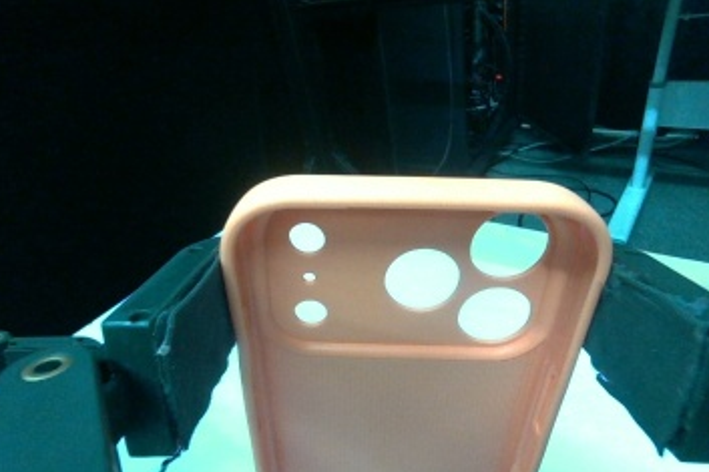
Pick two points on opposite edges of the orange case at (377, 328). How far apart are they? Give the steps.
Physical size: about 7.0 cm
Opposite edges: (235, 328), (587, 328)
Size in pixels = 587 - 235 = 352 px
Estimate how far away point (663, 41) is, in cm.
128.7
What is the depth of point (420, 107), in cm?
144.7
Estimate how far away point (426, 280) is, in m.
0.42
